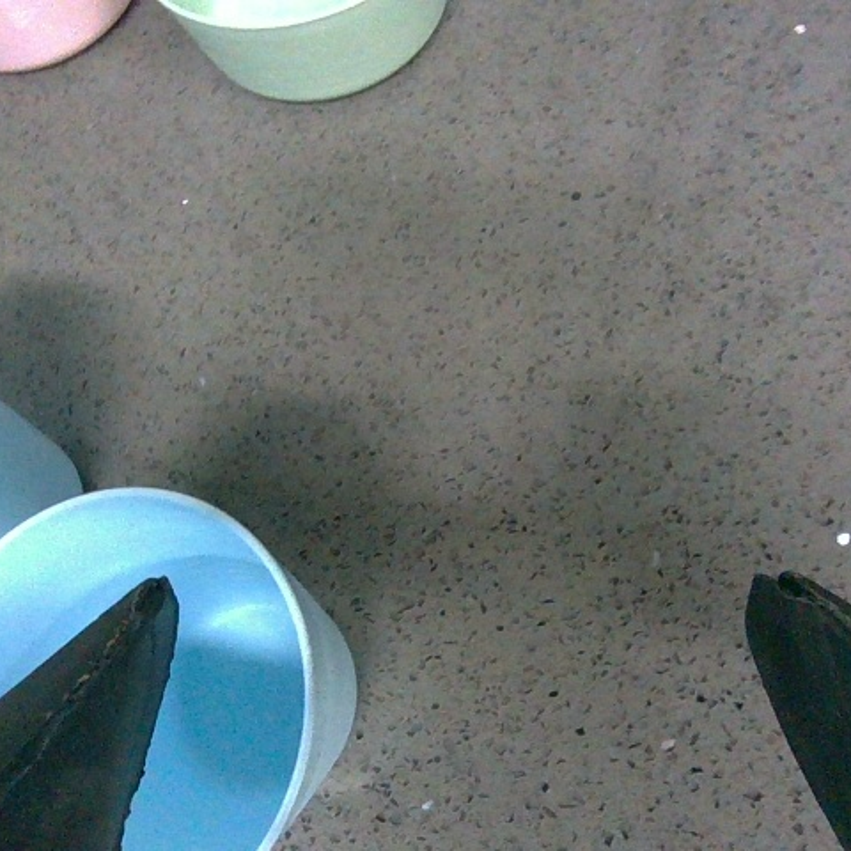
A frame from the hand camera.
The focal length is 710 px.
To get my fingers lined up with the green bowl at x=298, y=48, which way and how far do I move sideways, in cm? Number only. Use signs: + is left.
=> +3.7
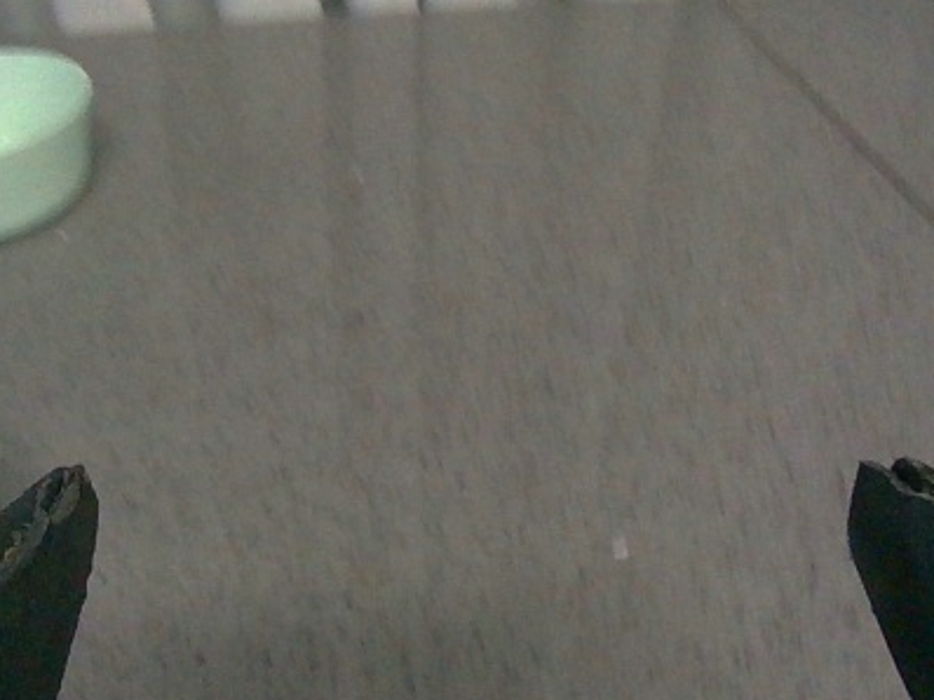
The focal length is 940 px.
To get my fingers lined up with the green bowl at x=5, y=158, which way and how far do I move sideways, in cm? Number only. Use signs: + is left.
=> +15.4
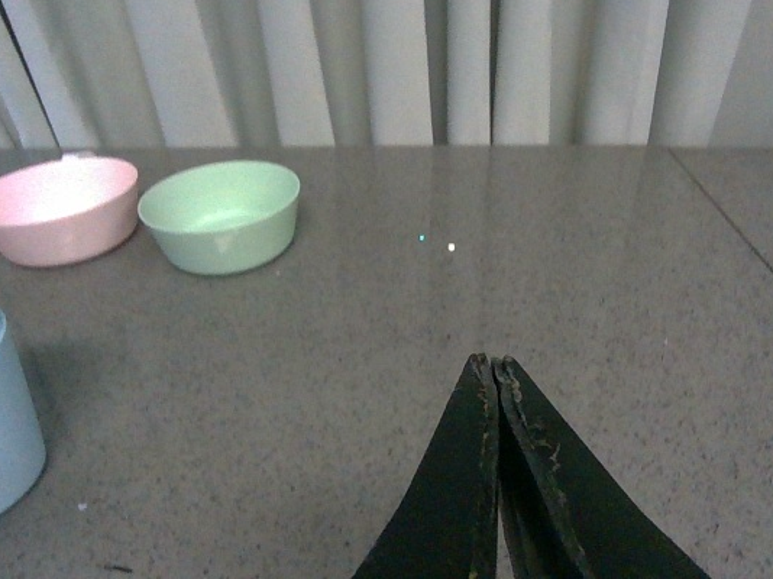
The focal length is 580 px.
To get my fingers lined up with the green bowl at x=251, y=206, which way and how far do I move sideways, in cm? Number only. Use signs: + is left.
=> +15.8
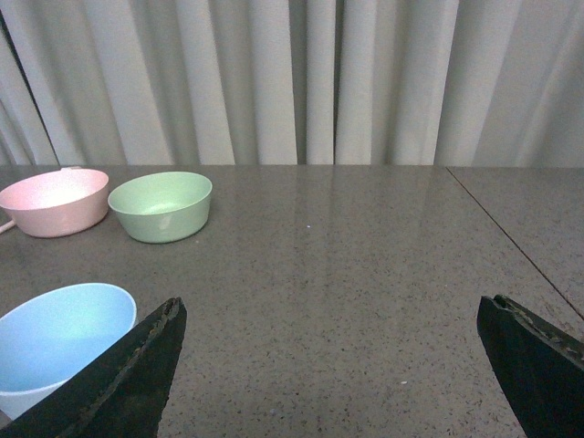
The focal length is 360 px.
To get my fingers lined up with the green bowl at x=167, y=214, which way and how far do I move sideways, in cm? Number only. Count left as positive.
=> +14.2
